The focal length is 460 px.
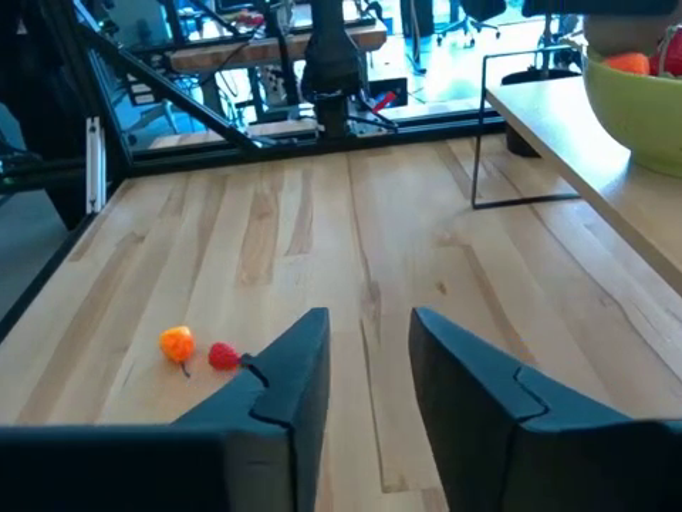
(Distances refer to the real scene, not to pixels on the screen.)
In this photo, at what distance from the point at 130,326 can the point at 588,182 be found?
16.81 inches

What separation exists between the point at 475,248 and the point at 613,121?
23.8cm

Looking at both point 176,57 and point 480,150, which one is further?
point 176,57

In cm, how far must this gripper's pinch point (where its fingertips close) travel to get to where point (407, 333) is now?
31.8

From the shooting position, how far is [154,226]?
635 millimetres

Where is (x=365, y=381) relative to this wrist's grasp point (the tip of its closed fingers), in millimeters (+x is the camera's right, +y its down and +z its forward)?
(11, 84, 270)

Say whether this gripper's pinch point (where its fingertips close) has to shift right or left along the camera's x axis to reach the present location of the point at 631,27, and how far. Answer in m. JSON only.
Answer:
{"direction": "right", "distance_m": 0.168}

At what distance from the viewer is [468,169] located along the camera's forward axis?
0.673 metres

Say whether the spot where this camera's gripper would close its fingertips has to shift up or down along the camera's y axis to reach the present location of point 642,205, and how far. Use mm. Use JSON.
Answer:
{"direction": "up", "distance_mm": 48}

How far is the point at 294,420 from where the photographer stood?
6.0 cm

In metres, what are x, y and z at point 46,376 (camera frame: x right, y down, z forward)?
(-0.271, 0.110, 0.420)

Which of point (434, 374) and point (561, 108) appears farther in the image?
point (561, 108)

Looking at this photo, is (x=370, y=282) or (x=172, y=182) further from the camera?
(x=172, y=182)

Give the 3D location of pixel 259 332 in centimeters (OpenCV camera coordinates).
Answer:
(-7.8, 7.2, 44.1)

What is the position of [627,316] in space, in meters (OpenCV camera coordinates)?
(0.252, 0.053, 0.408)

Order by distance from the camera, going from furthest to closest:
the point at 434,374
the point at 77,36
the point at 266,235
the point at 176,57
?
the point at 176,57, the point at 77,36, the point at 266,235, the point at 434,374

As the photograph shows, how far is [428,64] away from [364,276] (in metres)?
3.477

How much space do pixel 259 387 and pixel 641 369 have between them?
15.30 inches

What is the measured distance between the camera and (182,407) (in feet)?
1.233

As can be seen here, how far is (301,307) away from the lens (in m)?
0.461

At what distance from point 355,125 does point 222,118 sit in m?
0.222

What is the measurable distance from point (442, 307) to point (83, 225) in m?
0.529

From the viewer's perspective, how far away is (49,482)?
36 millimetres

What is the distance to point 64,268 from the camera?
573 mm

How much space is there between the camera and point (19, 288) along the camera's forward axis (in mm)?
601

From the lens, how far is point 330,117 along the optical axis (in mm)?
748

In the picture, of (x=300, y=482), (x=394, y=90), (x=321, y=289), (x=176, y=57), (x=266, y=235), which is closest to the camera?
(x=300, y=482)
